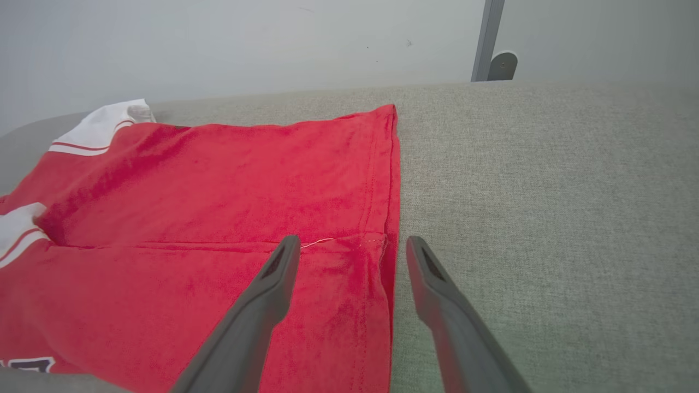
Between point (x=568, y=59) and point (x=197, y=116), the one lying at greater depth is point (x=568, y=59).
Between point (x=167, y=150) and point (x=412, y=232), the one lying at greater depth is point (x=167, y=150).
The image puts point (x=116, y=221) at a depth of 9.2 in.
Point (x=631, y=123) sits 8.4 in from the camera.
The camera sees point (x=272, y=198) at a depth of 8.5 in.
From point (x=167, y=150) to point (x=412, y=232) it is 9.6 in.
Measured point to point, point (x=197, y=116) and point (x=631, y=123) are 16.9 in apart.
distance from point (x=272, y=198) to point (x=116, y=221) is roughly 5.8 in
